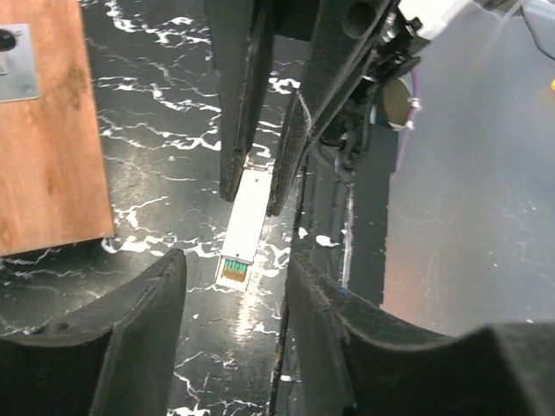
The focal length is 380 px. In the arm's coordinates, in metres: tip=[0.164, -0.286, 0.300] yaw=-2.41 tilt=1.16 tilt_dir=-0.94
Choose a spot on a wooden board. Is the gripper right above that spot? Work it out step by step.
Wooden board: pixel (43, 208)
Spot straight below the gripper: (234, 256)
Offset right in the image ~ -0.153 m
Offset up in the image ~ 0.086 m
Image right, in the arm's axes = (cos(yaw), sin(yaw)) = (cos(-2.41), sin(-2.41)) = (-0.744, -0.668)
Image up, in the arm's axes = (-sin(yaw), cos(yaw)) = (0.668, -0.744)
Move = offset right * image right + offset up * image up = -0.153 * (-0.744, -0.668) + 0.086 * (0.668, -0.744) = (0.171, 0.038) m
Goal = tip + move = (0.164, -0.286) + (0.171, 0.038) = (0.335, -0.248) m
Length of the move = sqrt(0.171**2 + 0.038**2) = 0.175 m
Lined up (within 0.02 m)? 0.175 >= 0.02, so no
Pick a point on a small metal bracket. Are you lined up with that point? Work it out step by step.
Small metal bracket: pixel (8, 84)
Spot straight below the gripper: (234, 256)
Offset right in the image ~ -0.208 m
Offset up in the image ~ 0.228 m
Image right, in the arm's axes = (cos(yaw), sin(yaw)) = (cos(-2.41), sin(-2.41)) = (-0.744, -0.668)
Image up, in the arm's axes = (-sin(yaw), cos(yaw)) = (0.668, -0.744)
Move = offset right * image right + offset up * image up = -0.208 * (-0.744, -0.668) + 0.228 * (0.668, -0.744) = (0.307, -0.031) m
Goal = tip + move = (0.164, -0.286) + (0.307, -0.031) = (0.471, -0.317) m
Length of the move = sqrt(0.307**2 + (-0.031)**2) = 0.309 m
Lined up (within 0.02 m)? 0.309 >= 0.02, so no
